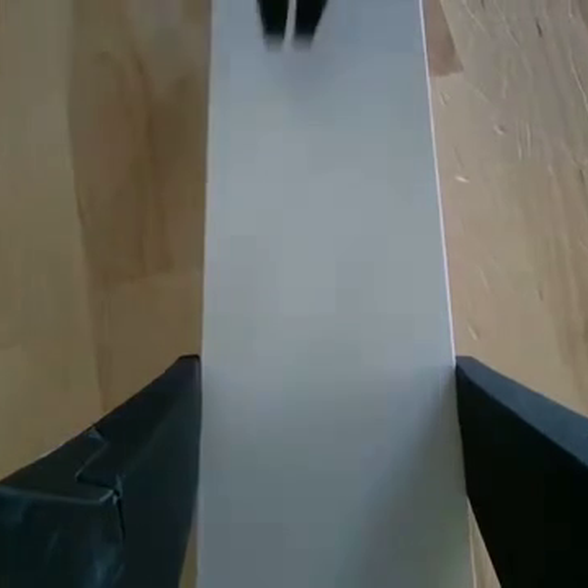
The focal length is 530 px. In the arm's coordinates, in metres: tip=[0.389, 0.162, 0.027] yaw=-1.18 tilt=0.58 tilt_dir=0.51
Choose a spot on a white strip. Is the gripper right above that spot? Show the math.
White strip: at (335, 512)
Where the gripper would land: (334, 385)
Offset right in the image ≈ 0.000 m
Offset up in the image ≈ -0.023 m
Image right, in the arm's axes = (cos(yaw), sin(yaw)) = (cos(-1.18), sin(-1.18)) = (0.381, -0.925)
Image up, in the arm's axes = (-sin(yaw), cos(yaw)) = (0.925, 0.381)
Move = offset right × image right + offset up × image up = 0.000 × (0.381, -0.925) + (-0.023) × (0.925, 0.381) = (-0.021, -0.009) m
Goal = tip + move = (0.389, 0.162) + (-0.021, -0.009) = (0.368, 0.153) m
Length of the move = √((-0.021)² + (-0.009)²) = 0.023 m
Lined up (within 0.02 m)? 0.023 ≥ 0.02, so no
